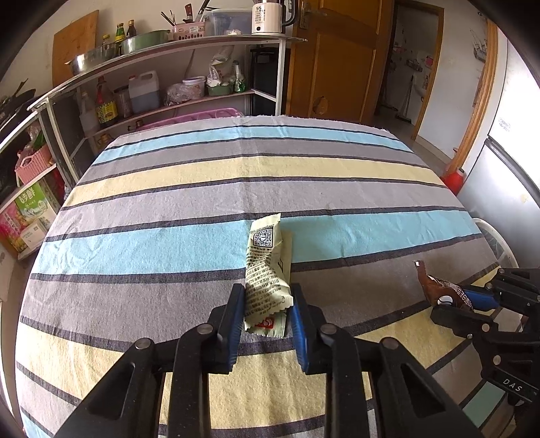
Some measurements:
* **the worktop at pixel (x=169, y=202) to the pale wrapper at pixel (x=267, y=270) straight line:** 12.1 cm
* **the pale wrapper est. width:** 2.8 cm
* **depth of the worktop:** 17.8 cm
